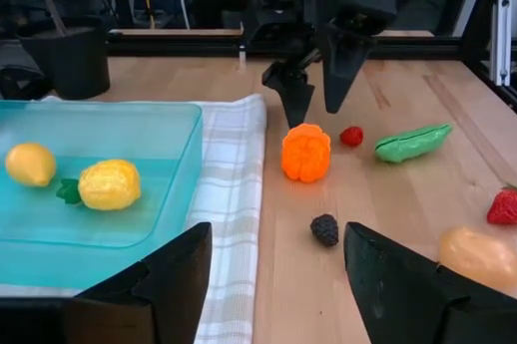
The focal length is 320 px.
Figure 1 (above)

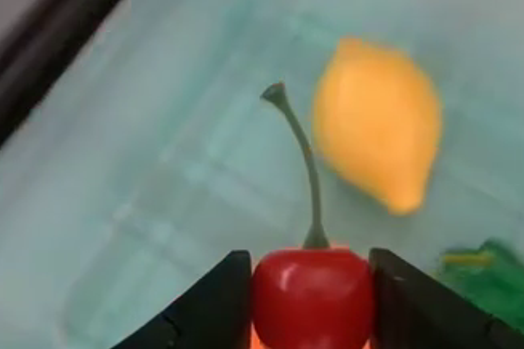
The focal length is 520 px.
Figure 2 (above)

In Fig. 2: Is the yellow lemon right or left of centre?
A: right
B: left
A
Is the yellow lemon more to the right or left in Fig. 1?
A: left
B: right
A
